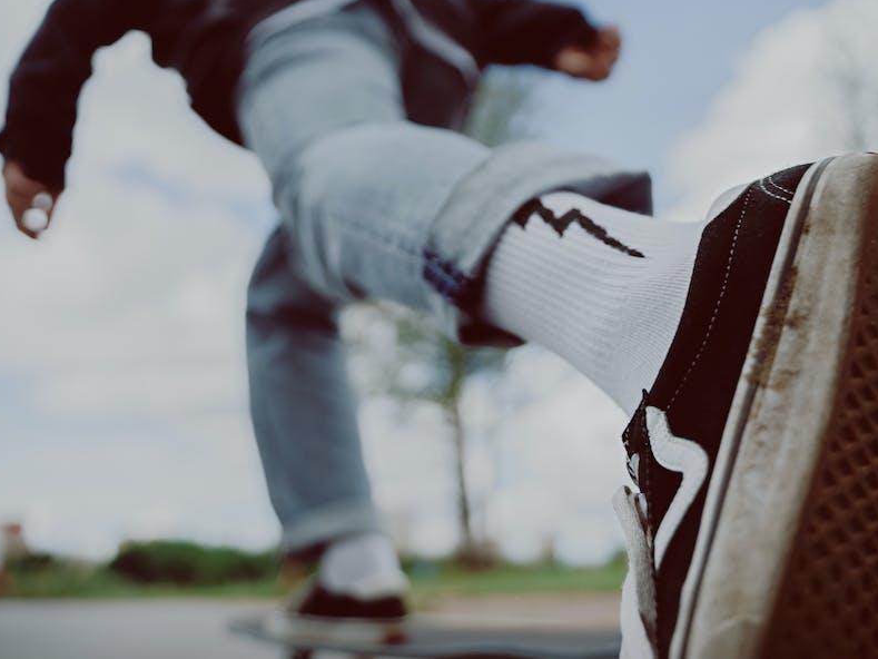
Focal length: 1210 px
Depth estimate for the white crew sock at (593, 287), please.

From the lens, the white crew sock at (593, 287) is about 32.5 in away.

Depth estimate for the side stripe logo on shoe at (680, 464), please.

From the lens, the side stripe logo on shoe at (680, 464) is about 28.0 in away.

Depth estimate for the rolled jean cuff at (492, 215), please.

From the lens, the rolled jean cuff at (492, 215) is about 34.0 in away.

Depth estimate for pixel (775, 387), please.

From the lens, pixel (775, 387) is about 27.0 in away.

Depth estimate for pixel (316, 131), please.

From the lens, pixel (316, 131) is about 39.7 in away.

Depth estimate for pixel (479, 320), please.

From the lens, pixel (479, 320) is about 35.9 in away.

